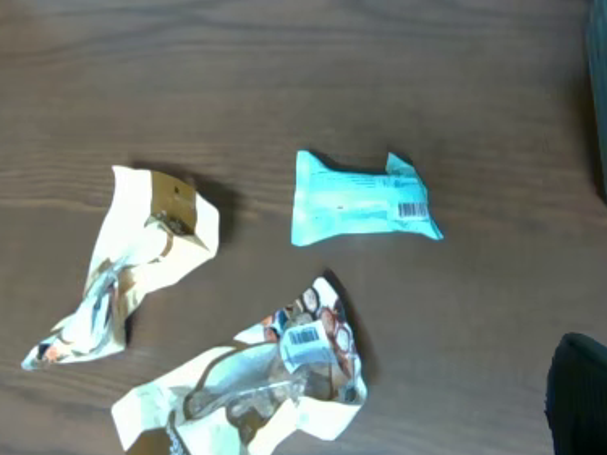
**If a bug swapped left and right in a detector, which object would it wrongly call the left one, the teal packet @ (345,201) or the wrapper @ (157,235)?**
The teal packet

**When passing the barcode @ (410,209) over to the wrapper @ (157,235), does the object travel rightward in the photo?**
No

